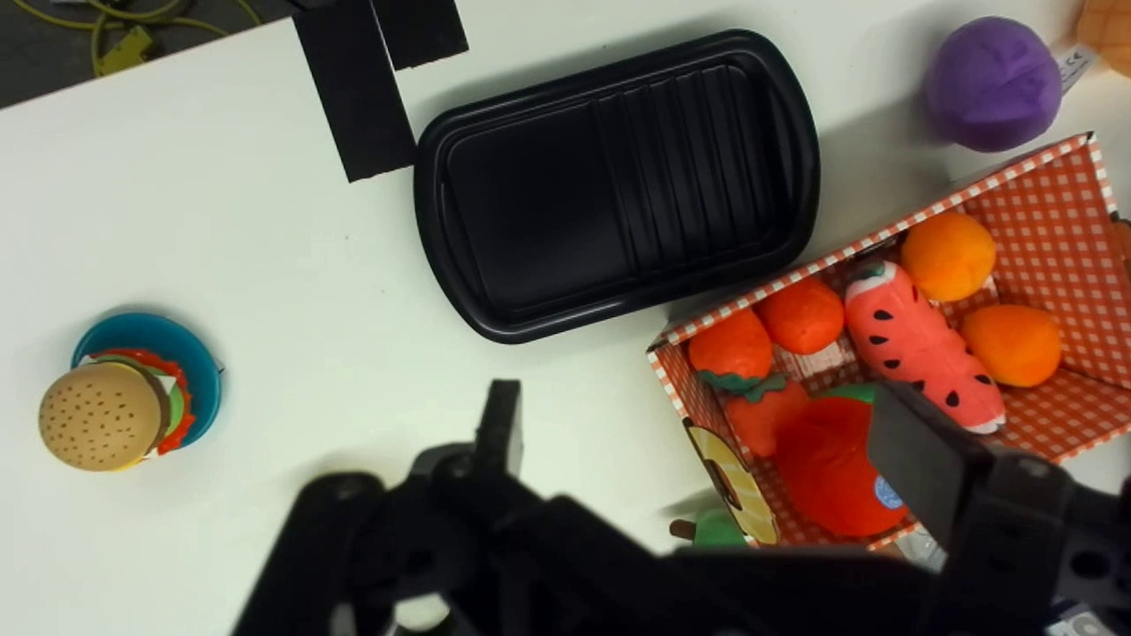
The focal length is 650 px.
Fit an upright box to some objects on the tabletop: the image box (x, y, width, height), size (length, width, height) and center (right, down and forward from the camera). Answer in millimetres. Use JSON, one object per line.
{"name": "purple plush toy", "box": [925, 17, 136, 135], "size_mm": [77, 53, 65], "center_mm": [259, -144, 406]}
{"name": "black plastic tray", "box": [414, 31, 405, 312], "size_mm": [254, 154, 27], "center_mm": [35, -83, 428]}

